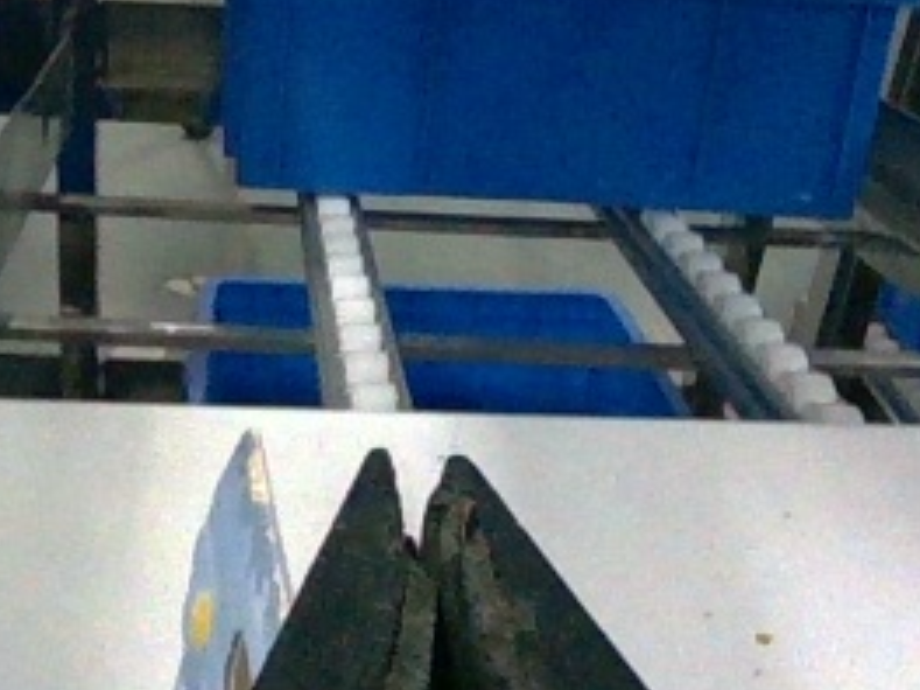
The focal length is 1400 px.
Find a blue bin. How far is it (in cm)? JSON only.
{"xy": [414, 50], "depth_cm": 92.7}
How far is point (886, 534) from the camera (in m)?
0.51
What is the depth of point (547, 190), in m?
0.97
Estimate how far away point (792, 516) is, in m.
0.52
